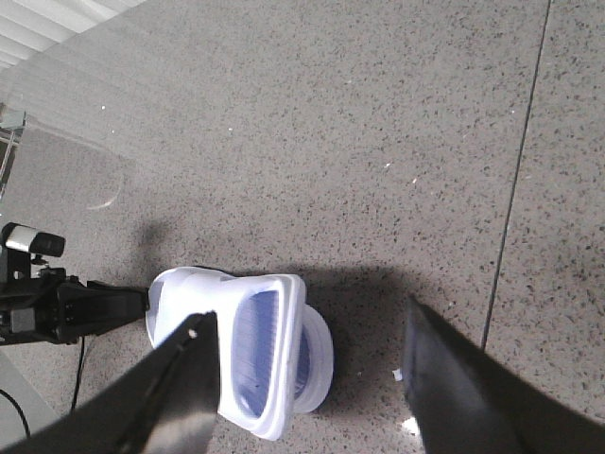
the spot at pixel (106, 90) rearward offset from the spot at pixel (314, 254) (centimetres)	41.1
true distance the spot at pixel (306, 15) to the spot at pixel (136, 175) (centimetres)	32.1
the spot at pixel (136, 175) camera distance (centimetres)	64.1
